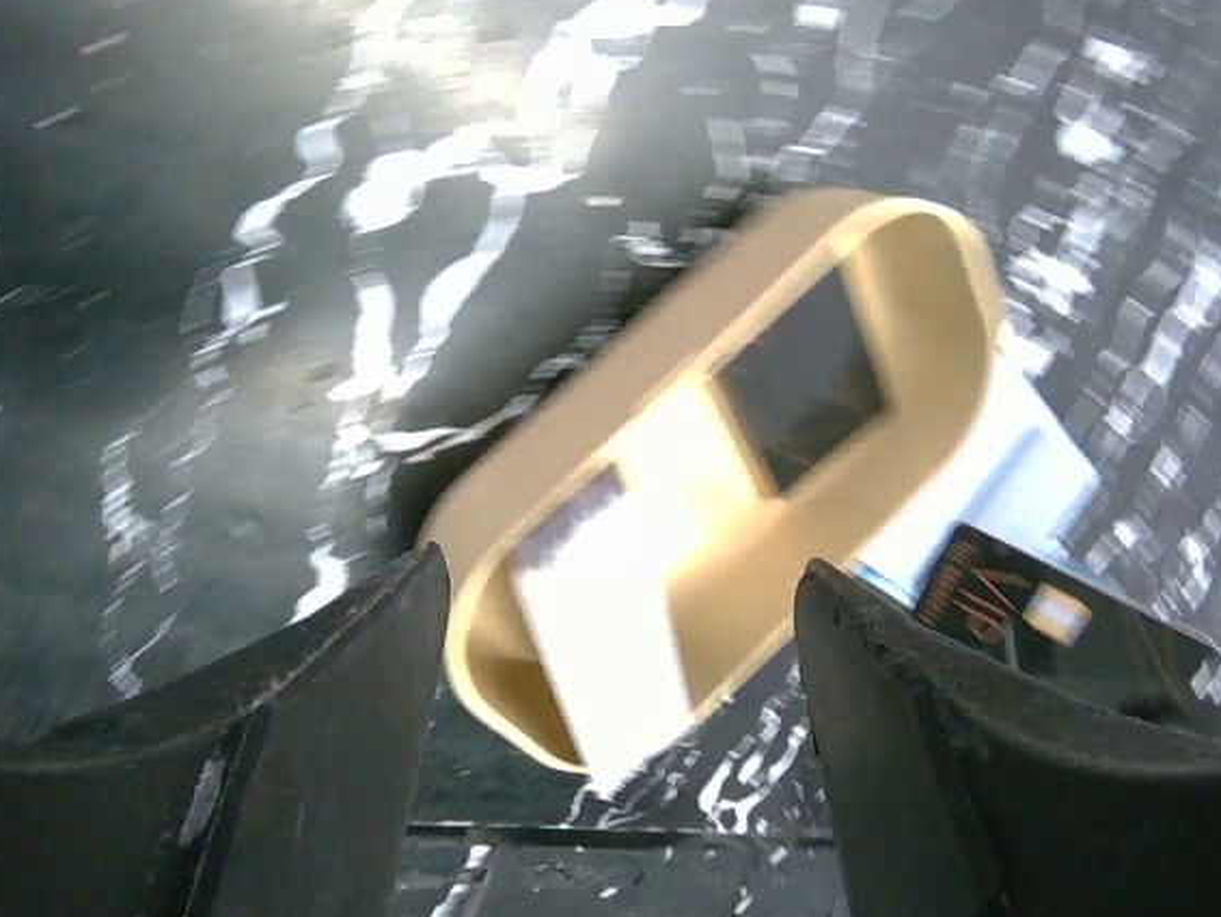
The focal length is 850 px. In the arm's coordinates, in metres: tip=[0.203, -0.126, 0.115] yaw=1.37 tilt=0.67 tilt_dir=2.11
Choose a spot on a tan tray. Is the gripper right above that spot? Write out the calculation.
Tan tray: at (646, 413)
Going straight down, the gripper lands at: (438, 399)
Gap right in the picture ≈ 0.039 m
Gap up in the picture ≈ 0.003 m
Picture right, in the arm's axes = (cos(yaw), sin(yaw)) = (cos(1.37), sin(1.37)) = (0.199, 0.980)
Picture up, in the arm's axes = (-sin(yaw), cos(yaw)) = (-0.980, 0.199)
Move = gap right × picture right + gap up × picture up = 0.039 × (0.199, 0.980) + 0.003 × (-0.980, 0.199) = (0.005, 0.039) m
New position = tip + move = (0.203, -0.126) + (0.005, 0.039) = (0.208, -0.087) m
Distance to move = √(0.005² + 0.039²) = 0.039 m
Lined up (within 0.02 m)? 0.039 ≥ 0.02, so no
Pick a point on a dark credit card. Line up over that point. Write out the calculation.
Dark credit card: at (1019, 609)
Going straight down, the gripper lands at: (438, 399)
Gap right in the picture ≈ 0.209 m
Gap up in the picture ≈ -0.111 m
Picture right, in the arm's axes = (cos(yaw), sin(yaw)) = (cos(1.37), sin(1.37)) = (0.199, 0.980)
Picture up, in the arm's axes = (-sin(yaw), cos(yaw)) = (-0.980, 0.199)
Move = gap right × picture right + gap up × picture up = 0.209 × (0.199, 0.980) + (-0.111) × (-0.980, 0.199) = (0.150, 0.183) m
New position = tip + move = (0.203, -0.126) + (0.150, 0.183) = (0.353, 0.057) m
Distance to move = √(0.150² + 0.183²) = 0.237 m
Lined up to begin with (within 0.02 m)? 0.237 ≥ 0.02, so no
